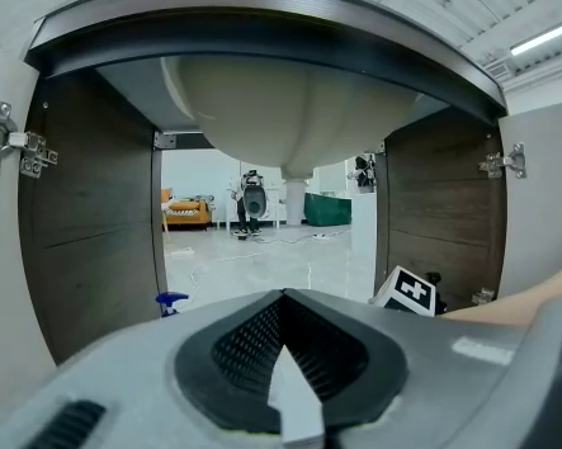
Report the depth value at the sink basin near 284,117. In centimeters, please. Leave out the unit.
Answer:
24.7
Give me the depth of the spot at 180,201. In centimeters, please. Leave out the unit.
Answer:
320.2
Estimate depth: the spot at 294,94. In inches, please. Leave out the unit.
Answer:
8.4
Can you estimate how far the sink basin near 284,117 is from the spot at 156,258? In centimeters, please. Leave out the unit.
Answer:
49.9
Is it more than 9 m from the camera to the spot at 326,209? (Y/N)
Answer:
N
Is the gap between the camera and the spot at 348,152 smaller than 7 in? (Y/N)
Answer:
N
